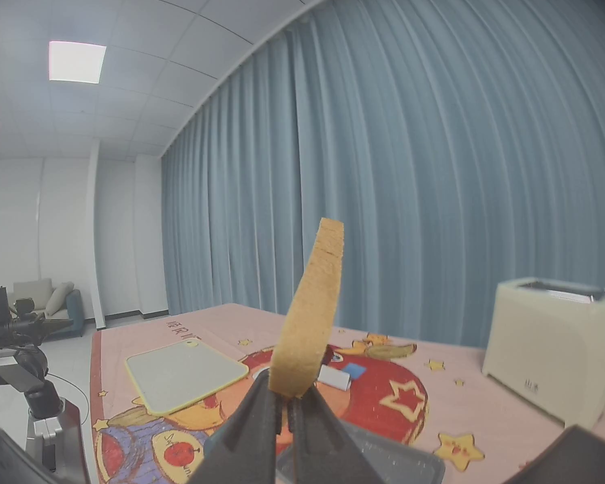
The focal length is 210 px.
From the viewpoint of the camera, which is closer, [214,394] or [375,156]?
[214,394]

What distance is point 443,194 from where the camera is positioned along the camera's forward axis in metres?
0.80

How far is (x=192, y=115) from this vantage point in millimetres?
2400

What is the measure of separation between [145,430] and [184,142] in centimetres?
319.7

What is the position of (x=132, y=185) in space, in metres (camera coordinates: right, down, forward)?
(-3.003, -1.096, 3.039)

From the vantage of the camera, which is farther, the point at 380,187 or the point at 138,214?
the point at 138,214

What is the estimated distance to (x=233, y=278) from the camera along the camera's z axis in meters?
1.74

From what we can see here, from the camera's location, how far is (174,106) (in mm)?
2132

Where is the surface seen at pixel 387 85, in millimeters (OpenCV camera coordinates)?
(440, -808, 916)

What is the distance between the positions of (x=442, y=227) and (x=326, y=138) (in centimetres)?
76.6

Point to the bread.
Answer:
(311, 306)

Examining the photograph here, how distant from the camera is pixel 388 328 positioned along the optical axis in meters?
0.93

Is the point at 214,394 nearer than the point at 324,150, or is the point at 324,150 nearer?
the point at 214,394

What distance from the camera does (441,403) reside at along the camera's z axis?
0.22m

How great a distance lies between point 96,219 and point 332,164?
12.379ft

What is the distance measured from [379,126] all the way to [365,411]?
112.9 centimetres

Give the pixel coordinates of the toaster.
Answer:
(557, 348)

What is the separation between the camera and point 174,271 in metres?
2.75

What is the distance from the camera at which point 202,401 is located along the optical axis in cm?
24.6
